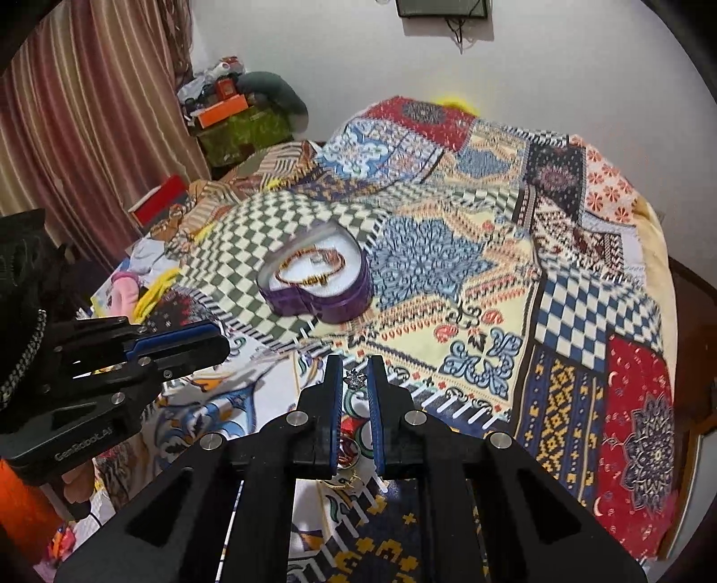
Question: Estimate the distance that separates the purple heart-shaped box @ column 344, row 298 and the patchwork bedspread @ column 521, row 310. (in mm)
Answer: 139 mm

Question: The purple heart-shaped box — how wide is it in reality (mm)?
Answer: 96 mm

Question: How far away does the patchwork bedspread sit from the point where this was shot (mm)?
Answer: 184 mm

